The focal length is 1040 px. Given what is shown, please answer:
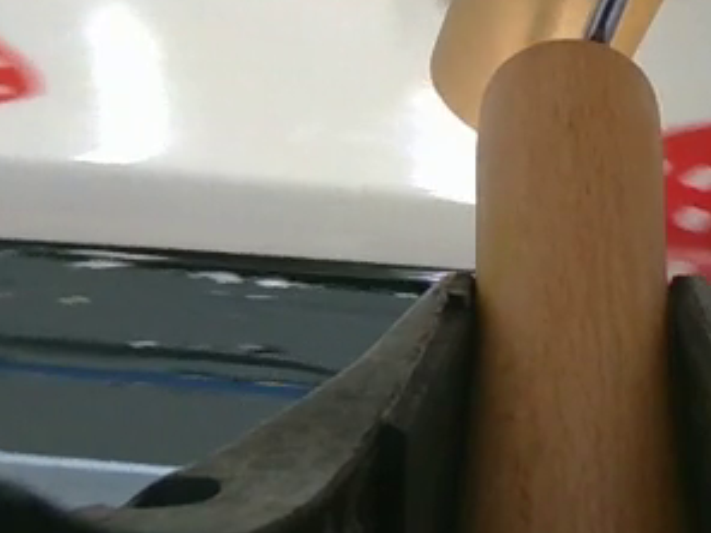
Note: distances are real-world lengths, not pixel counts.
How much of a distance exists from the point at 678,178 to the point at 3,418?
258 millimetres

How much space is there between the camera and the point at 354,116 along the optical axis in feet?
0.889

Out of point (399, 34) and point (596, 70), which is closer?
point (596, 70)

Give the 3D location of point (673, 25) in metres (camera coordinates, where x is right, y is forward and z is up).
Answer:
(0.074, 0.232, 0.057)

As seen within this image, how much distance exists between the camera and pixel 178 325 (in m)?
0.354

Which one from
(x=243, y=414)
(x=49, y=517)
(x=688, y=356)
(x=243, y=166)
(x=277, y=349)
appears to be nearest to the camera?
(x=49, y=517)

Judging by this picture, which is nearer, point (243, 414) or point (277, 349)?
point (277, 349)

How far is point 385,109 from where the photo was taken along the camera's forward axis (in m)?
0.267

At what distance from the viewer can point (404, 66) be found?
0.834 ft

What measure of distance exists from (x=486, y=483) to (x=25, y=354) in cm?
28.6

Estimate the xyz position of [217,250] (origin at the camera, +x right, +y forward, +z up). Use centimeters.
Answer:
(-3.8, 32.2, 0.5)

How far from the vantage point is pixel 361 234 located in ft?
1.011

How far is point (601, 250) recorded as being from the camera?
4.96 inches

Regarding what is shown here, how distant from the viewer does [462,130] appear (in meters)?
0.270

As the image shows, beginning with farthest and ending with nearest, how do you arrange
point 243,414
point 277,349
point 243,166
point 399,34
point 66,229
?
point 243,414 → point 277,349 → point 66,229 → point 243,166 → point 399,34

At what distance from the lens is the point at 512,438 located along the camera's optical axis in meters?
0.115

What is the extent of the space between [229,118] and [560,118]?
0.152 m

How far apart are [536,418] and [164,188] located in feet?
0.668

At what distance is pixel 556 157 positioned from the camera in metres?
0.134

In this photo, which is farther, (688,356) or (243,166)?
(243,166)

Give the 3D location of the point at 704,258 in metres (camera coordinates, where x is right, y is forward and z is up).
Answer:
(0.103, 0.296, 0.002)

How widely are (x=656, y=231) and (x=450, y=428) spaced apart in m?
0.053
